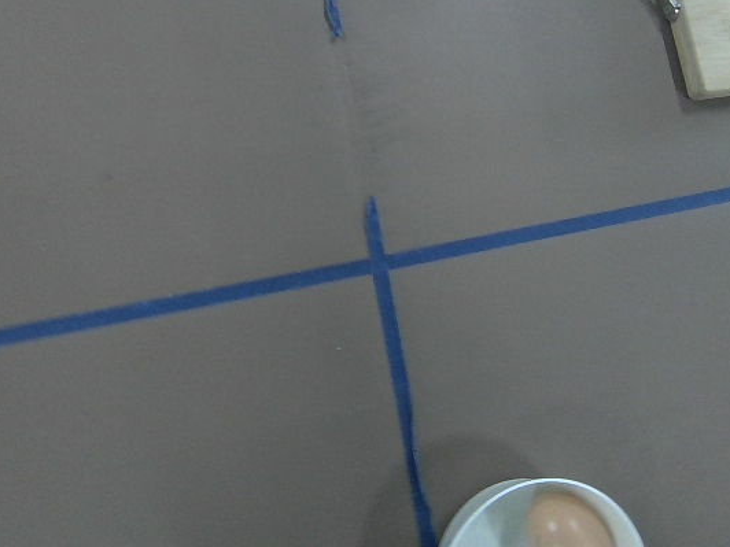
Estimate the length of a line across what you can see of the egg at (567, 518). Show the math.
Real size ~ 4.1 cm
Endpoints: (527, 518), (601, 518)
Size in pixels = 601 - 527 = 74 px
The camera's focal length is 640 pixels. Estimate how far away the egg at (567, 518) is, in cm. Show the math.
Depth = focal length * real size / size in pixels = 640 * 4.1 / 74 = 35.5 cm
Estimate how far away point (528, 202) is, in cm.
41.3
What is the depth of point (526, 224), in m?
0.411
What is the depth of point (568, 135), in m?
0.425
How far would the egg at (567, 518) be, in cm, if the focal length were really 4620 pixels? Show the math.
Depth = focal length * real size / size in pixels = 4620 * 4.1 / 74 = 256.0 cm
